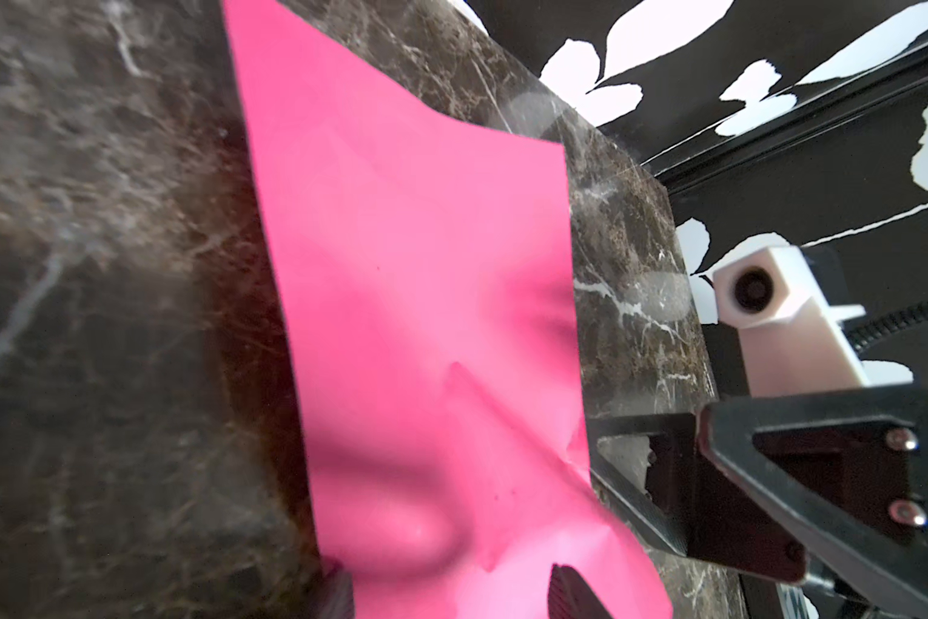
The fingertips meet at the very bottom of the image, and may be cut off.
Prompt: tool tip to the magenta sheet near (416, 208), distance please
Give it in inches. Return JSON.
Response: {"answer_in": 4.3}

